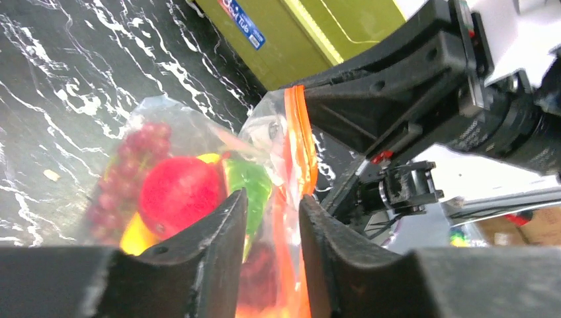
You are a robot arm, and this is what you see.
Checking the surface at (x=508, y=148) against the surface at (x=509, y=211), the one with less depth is the surface at (x=508, y=148).
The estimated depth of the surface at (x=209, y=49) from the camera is 45.9 cm.
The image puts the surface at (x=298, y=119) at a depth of 18.6 cm.
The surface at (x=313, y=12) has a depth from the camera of 59.9 cm.
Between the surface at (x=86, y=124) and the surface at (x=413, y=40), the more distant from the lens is the surface at (x=86, y=124).
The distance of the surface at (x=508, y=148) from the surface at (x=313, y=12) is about 51.7 cm.
